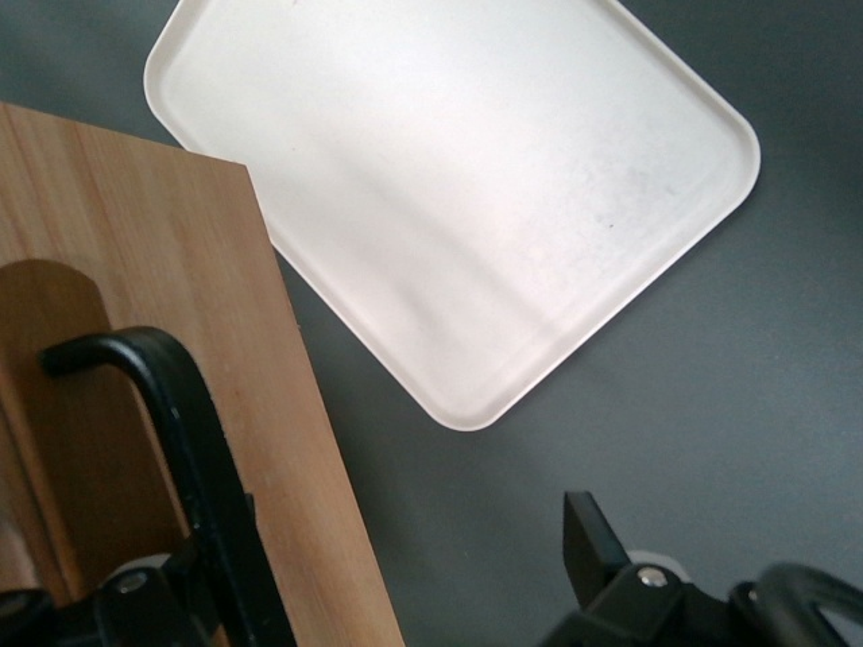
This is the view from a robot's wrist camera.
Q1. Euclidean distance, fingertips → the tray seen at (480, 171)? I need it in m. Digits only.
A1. 0.249

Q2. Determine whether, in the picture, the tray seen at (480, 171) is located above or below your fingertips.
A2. above

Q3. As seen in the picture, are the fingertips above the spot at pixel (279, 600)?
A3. yes

